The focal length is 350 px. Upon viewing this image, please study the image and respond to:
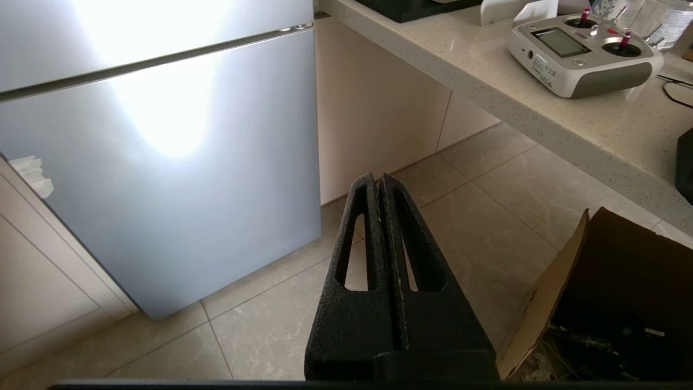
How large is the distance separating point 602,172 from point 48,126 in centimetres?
84.6

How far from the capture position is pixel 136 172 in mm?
733

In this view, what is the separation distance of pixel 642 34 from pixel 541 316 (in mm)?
587

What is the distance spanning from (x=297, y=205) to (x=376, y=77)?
0.459 metres

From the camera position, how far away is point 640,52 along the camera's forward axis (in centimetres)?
47.7

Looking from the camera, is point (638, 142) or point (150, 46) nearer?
point (638, 142)

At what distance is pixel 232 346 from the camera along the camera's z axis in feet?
3.394

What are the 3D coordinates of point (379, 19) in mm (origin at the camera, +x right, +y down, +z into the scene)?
(55, -319, 656)

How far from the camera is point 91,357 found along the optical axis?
1.006 metres

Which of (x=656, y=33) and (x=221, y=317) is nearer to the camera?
(x=656, y=33)

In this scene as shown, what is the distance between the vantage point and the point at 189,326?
42.24 inches

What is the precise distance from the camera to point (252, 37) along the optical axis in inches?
28.04

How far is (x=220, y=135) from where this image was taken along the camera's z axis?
793mm

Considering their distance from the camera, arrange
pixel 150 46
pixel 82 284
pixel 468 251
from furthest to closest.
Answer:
pixel 468 251
pixel 82 284
pixel 150 46

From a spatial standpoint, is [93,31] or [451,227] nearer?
[93,31]

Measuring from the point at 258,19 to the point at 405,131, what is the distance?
2.479 ft

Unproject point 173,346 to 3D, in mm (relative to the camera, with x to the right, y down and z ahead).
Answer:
(-520, 459, 1030)

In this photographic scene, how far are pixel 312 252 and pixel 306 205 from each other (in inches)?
9.08

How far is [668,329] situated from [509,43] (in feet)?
3.218

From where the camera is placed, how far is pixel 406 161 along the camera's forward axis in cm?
144.4

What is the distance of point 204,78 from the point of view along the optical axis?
2.283 ft

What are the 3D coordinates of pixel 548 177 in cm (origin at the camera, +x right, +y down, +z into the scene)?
(87.2, -6.0, 154.5)

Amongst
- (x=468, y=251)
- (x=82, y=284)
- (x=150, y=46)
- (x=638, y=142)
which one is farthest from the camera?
(x=468, y=251)
